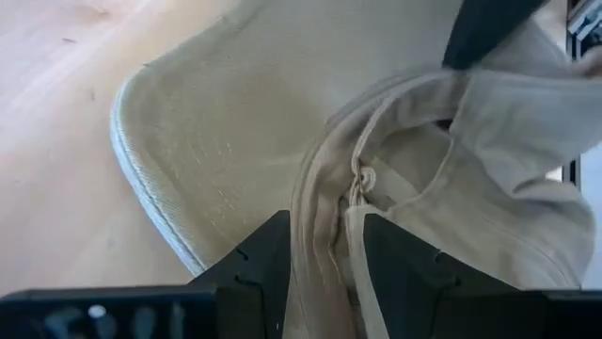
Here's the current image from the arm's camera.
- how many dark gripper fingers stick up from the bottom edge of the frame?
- Two dark gripper fingers stick up from the bottom edge.
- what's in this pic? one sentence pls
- A close-up of a beige fabric item that looks like a cap with a stitched brim, lying on a light wood-toned surface with dark gripper fingers at the bottom edge.
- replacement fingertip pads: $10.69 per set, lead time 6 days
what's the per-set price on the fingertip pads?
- The fingertip pads cost $10.69 per set.
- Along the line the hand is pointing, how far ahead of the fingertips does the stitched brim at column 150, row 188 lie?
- approximately 6 millimetres
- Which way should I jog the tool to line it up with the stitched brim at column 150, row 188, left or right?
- left
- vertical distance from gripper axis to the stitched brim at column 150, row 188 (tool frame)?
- 11 millimetres up
